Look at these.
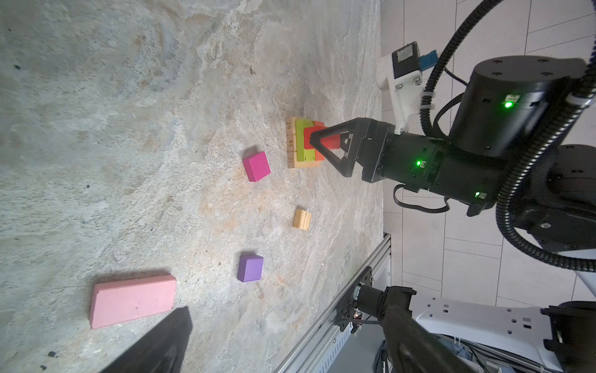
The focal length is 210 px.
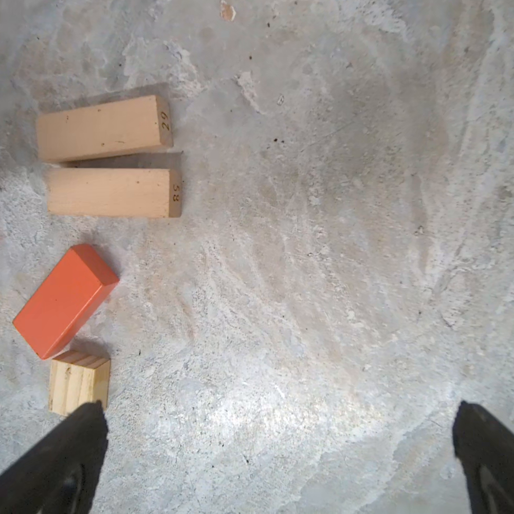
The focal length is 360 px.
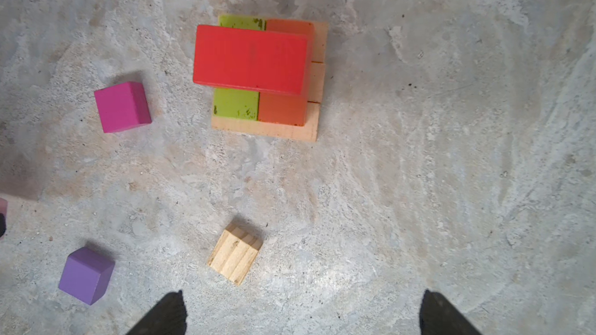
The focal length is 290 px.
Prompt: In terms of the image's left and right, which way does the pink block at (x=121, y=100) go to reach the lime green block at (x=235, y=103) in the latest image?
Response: right

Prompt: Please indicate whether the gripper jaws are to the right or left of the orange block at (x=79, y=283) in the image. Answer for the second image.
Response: right

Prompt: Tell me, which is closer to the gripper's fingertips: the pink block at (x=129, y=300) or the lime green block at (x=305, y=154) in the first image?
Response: pink block

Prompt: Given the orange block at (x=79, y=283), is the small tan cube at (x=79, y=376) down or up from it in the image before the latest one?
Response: down

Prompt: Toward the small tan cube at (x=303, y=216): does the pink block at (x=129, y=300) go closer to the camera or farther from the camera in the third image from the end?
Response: farther

